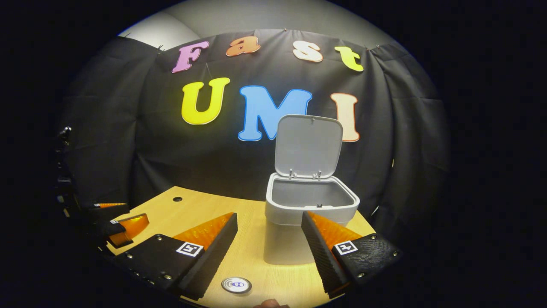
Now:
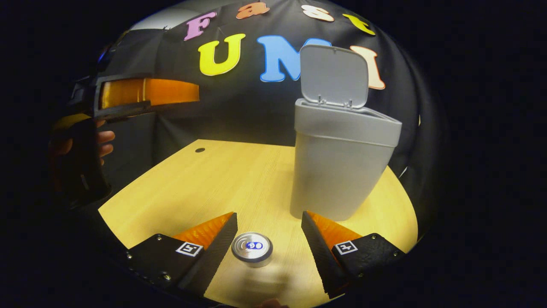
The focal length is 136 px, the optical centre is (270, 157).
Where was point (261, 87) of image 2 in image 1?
[238, 143]
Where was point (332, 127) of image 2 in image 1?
[296, 219]
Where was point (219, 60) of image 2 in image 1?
[201, 108]
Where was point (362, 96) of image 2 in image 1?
[332, 164]
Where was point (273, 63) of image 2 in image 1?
[252, 120]
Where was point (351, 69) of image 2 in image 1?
[325, 138]
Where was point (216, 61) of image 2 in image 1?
[198, 108]
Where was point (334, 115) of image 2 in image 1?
[298, 211]
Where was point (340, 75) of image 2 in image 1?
[313, 146]
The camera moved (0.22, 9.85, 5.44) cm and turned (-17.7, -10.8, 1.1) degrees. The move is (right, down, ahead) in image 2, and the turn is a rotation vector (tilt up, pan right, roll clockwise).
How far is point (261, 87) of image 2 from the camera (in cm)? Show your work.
Same point in image 1: (238, 143)
Lens distortion: too large to triangulate
Estimated depth ≈ 54.8 cm
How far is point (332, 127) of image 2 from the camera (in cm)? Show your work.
Same point in image 1: (296, 219)
Lens distortion: too large to triangulate
Estimated depth ≈ 17.0 cm
